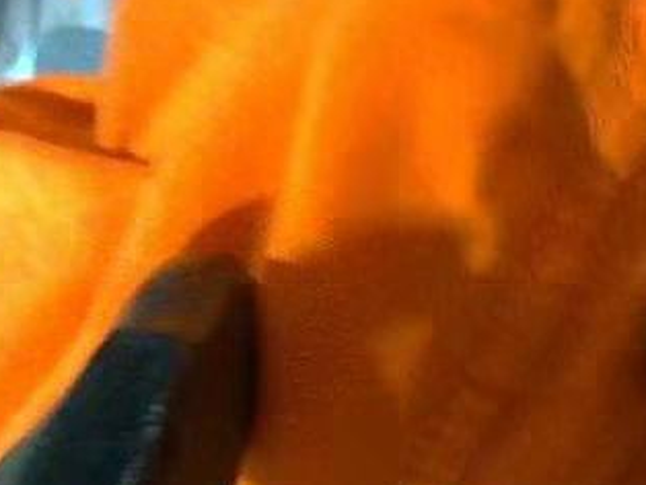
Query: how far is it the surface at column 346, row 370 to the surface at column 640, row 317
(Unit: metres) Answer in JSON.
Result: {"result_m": 0.035}
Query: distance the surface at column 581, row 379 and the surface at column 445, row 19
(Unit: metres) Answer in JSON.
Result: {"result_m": 0.045}
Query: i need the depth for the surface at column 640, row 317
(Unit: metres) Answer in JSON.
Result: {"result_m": 0.095}
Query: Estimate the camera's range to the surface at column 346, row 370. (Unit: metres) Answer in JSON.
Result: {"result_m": 0.097}
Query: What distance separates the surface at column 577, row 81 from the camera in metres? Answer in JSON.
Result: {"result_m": 0.096}
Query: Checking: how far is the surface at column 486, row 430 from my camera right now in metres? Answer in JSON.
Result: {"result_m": 0.096}
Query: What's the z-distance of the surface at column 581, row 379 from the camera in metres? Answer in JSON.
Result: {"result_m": 0.095}
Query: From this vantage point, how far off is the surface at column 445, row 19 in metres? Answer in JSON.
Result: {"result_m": 0.097}
